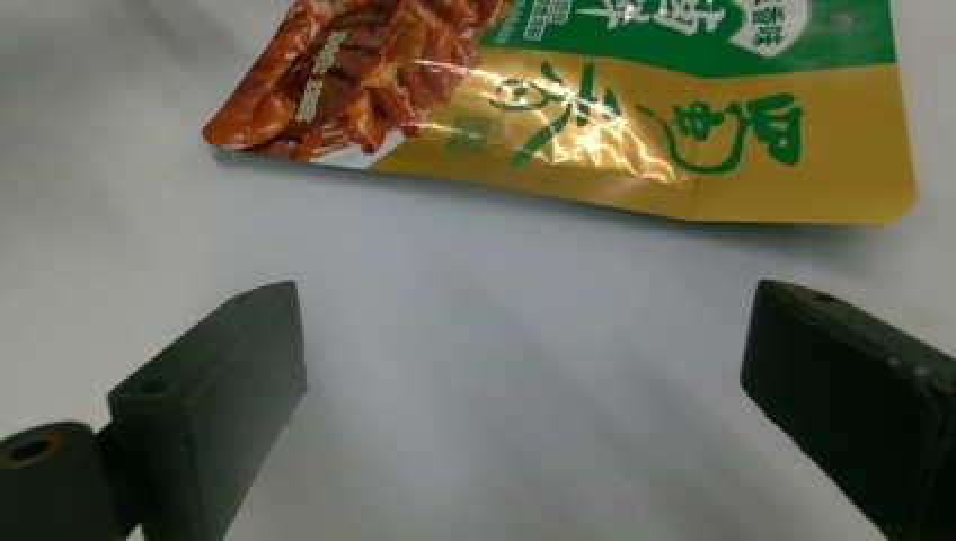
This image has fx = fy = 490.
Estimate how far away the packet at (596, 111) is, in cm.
16.3
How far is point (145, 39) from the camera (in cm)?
23.6
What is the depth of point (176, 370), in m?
0.06
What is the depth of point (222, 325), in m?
0.08
